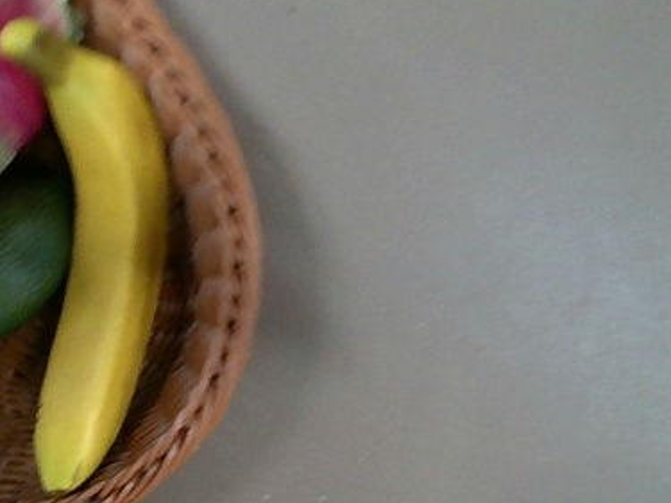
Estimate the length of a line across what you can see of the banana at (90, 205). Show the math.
True span ~ 16.4 cm
Edges: (76, 45), (113, 441)
Apparent span = sqrt((113 - 76)**2 + (441 - 45)**2) = 398 px
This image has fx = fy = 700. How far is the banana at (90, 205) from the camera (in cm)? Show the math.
Distance = focal length * true span / apparent span = 700 * 16.4 / 398 = 28.8 cm
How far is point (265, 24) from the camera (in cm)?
33.0
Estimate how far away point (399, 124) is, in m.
0.33
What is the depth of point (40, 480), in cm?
31.5
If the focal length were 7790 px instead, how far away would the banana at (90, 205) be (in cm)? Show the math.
Distance = focal length * true span / apparent span = 7790 * 16.4 / 398 = 321.0 cm
